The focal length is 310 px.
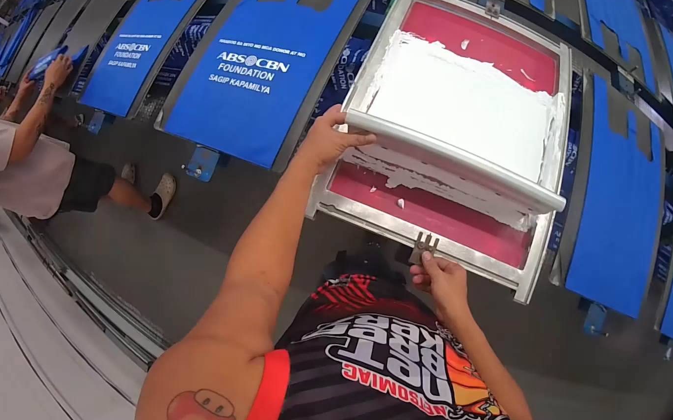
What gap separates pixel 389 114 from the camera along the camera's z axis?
0.586 meters

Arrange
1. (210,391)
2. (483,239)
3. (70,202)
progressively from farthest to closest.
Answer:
(70,202) > (483,239) > (210,391)

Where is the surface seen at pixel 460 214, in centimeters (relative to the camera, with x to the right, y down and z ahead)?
(23.6, 0.7, 54.4)

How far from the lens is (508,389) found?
0.334 m

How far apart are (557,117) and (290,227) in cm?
61.5

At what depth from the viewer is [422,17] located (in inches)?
24.29

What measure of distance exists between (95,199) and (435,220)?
1.328 m

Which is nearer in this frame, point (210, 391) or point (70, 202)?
point (210, 391)

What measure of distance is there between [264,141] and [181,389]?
0.542 m

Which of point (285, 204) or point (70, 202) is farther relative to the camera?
point (70, 202)

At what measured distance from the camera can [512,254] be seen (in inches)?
20.53

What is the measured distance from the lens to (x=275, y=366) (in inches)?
7.43

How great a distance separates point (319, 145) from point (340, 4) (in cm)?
46.9

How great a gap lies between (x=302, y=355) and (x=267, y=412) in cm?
6.3

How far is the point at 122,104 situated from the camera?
2.300ft

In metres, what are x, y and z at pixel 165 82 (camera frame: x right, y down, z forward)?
(-1.115, -0.841, 1.627)

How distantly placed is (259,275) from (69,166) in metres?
1.090

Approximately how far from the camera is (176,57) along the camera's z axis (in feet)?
3.718

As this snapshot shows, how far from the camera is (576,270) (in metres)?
0.501

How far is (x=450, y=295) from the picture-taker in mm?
429

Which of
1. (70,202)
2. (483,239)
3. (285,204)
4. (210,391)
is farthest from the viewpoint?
(70,202)

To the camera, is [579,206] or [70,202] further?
[70,202]

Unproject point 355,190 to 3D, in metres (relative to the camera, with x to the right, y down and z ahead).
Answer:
(0.034, -0.036, 0.562)
